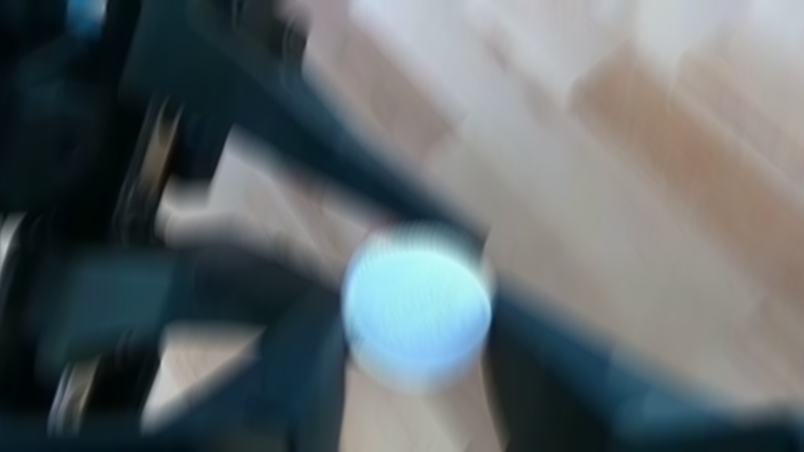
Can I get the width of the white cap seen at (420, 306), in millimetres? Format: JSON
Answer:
{"result_mm": 26}
